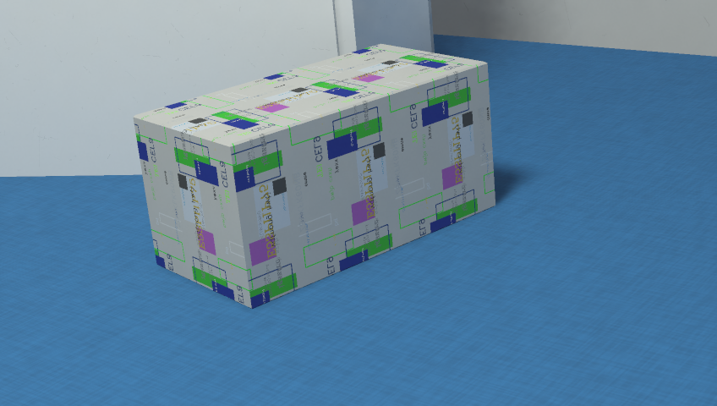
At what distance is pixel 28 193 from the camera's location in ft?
2.055

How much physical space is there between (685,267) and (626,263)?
2.2 cm

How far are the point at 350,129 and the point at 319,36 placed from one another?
119 millimetres

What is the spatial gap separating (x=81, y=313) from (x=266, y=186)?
0.091m

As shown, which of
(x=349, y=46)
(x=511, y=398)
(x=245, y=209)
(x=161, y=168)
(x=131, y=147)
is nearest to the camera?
(x=511, y=398)

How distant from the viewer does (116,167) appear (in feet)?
2.098

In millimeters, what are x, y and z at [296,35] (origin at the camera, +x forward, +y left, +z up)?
(592, 30, 80)

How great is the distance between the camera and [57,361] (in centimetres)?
44.4

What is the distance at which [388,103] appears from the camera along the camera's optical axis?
0.493 metres

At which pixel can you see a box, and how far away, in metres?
[315,168], 0.476 metres

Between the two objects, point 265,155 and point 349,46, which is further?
point 349,46

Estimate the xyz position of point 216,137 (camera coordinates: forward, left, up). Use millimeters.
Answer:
(457, 53, 24)

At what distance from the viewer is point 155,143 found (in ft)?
1.607

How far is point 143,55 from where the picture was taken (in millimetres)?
613

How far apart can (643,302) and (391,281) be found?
0.098 m

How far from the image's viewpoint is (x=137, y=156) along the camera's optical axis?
0.635 m

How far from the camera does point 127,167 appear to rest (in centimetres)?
63.8

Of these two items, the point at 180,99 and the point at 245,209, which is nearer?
the point at 245,209
